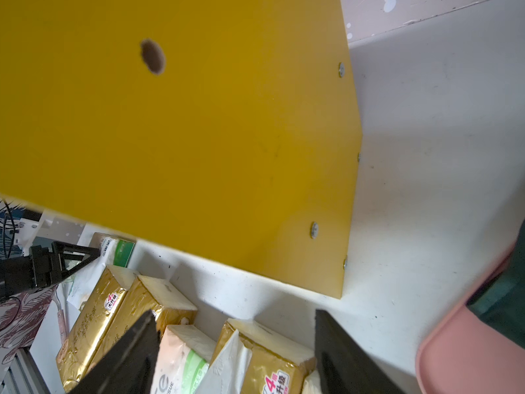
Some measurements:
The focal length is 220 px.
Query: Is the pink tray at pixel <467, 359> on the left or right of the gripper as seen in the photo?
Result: right
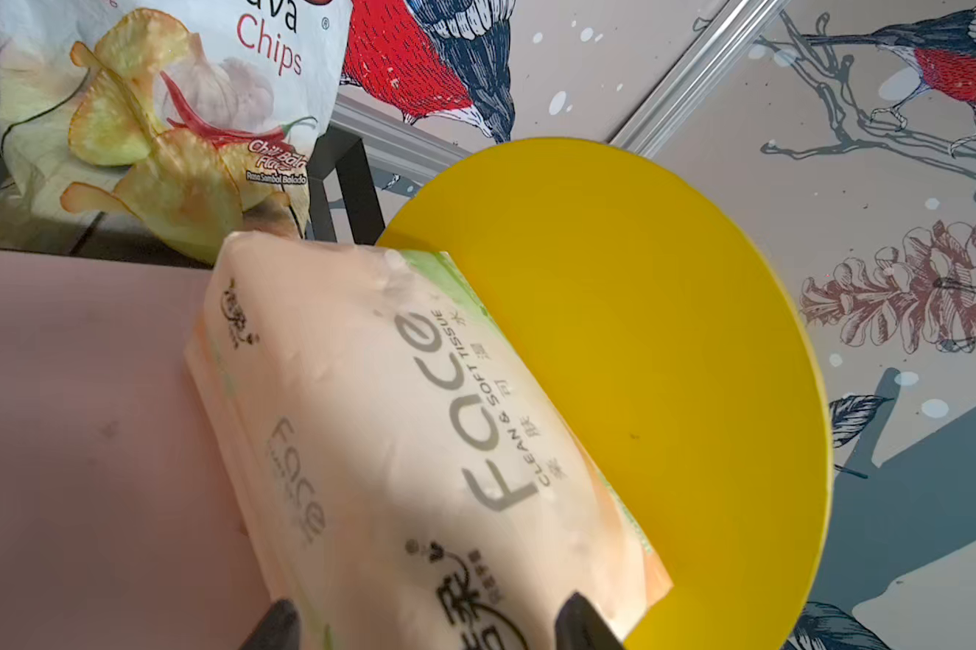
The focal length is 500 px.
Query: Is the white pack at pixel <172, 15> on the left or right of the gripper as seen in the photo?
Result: left
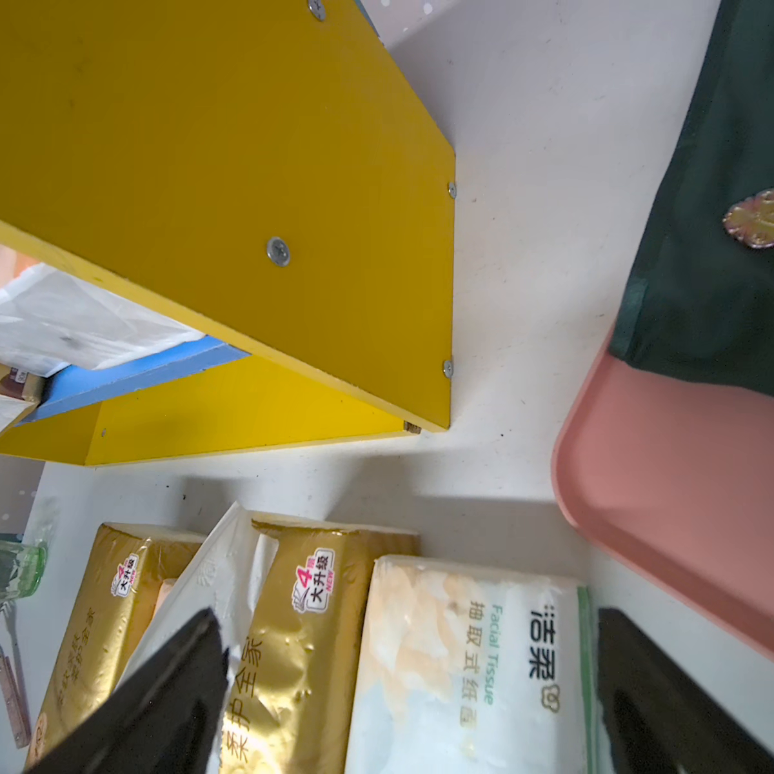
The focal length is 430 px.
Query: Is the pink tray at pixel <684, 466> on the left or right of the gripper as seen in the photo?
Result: right
